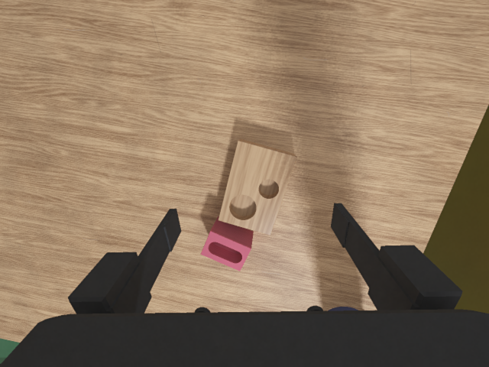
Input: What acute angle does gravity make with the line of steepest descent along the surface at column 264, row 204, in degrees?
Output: about 90 deg
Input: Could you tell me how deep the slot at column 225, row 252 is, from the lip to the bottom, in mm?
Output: about 25 millimetres
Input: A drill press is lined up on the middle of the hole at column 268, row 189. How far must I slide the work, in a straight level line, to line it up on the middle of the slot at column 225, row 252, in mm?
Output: about 118 millimetres
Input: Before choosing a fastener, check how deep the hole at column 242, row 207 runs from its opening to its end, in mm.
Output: about 16 millimetres
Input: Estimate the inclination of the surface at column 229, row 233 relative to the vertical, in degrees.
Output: about 0 deg
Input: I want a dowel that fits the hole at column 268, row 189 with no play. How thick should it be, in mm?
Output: about 30 millimetres
